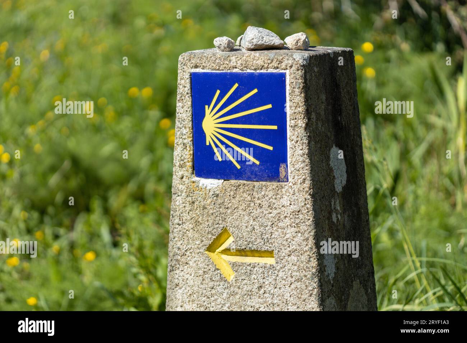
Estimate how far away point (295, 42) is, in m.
1.931
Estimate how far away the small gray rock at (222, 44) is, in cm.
194.7
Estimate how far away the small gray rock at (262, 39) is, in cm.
190.9
